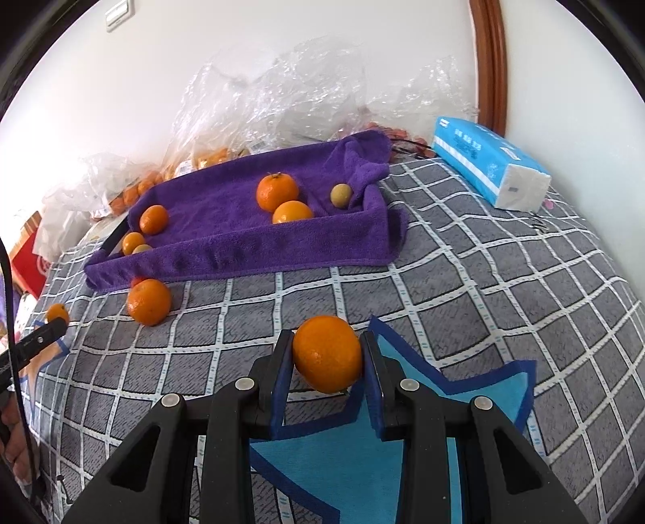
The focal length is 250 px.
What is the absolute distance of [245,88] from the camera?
1.107ft

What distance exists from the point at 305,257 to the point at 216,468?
0.149m

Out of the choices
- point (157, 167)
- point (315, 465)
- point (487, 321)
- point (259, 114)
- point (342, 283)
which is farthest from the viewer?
point (157, 167)

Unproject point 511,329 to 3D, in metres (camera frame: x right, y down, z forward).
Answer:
(0.107, 0.032, 0.114)

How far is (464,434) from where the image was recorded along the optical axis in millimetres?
61

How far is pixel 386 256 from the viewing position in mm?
173

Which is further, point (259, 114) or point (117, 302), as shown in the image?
point (259, 114)

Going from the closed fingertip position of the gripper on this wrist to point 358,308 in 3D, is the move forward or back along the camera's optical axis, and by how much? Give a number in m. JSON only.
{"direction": "forward", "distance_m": 0.025}

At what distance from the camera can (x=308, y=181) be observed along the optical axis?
0.289m

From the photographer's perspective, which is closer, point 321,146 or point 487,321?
point 487,321

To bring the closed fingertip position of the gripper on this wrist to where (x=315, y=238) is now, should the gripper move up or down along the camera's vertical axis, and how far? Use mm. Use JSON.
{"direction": "up", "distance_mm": 62}

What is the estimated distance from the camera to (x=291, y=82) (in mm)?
265

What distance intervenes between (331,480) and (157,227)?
0.312 metres

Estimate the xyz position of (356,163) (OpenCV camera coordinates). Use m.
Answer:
(0.030, -0.116, 0.242)

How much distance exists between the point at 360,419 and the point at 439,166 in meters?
0.286

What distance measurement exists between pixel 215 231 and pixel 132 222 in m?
0.152

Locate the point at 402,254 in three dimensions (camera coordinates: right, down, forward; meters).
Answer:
(0.056, -0.015, 0.182)

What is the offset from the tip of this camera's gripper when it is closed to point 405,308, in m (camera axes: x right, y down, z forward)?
(0.047, -0.016, 0.017)

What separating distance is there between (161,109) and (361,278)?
22.07 inches

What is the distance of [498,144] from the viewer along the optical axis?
0.641ft

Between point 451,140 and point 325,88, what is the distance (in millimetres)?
180

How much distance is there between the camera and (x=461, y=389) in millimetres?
104

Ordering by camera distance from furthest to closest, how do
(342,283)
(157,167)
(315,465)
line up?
1. (157,167)
2. (342,283)
3. (315,465)

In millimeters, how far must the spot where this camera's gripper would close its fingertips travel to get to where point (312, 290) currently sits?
49

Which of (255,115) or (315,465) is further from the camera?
(255,115)

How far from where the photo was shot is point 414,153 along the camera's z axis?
31.9cm

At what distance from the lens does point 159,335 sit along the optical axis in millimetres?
155
